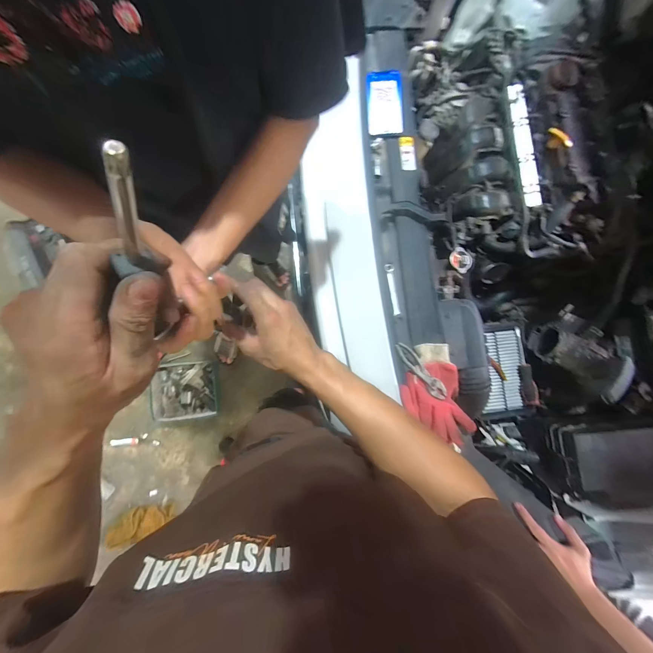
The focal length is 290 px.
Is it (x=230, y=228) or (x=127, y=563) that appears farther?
(x=230, y=228)

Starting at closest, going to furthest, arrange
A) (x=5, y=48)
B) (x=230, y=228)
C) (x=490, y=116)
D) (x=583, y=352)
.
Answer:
(x=5, y=48), (x=230, y=228), (x=583, y=352), (x=490, y=116)

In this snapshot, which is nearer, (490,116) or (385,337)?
(385,337)

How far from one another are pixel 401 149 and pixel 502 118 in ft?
1.02

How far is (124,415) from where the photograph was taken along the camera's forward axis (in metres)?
1.30

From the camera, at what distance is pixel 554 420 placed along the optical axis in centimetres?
72.8

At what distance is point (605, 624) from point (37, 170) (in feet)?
3.28

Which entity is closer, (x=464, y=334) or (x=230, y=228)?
(x=230, y=228)

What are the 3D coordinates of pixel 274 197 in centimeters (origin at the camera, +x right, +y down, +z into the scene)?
(-7.1, -17.6, 40.1)

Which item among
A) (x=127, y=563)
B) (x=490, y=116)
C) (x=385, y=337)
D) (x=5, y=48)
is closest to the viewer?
(x=127, y=563)

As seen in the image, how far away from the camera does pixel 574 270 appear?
90.1 cm

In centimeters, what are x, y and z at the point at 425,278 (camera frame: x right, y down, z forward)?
(21.4, -10.4, 63.6)

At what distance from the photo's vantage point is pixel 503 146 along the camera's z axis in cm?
74.4

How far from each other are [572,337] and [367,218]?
552 millimetres

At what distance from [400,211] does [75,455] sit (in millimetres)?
645

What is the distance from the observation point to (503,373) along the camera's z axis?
758mm

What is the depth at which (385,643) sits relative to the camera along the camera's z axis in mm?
157

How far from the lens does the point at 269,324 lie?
0.35m

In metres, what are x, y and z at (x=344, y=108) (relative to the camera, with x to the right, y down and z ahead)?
(0.037, -0.465, 0.627)

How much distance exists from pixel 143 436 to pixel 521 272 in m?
1.60

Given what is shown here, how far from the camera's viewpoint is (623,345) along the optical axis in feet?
2.47

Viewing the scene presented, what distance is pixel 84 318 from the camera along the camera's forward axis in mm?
151

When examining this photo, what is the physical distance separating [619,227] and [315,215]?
74.4 centimetres
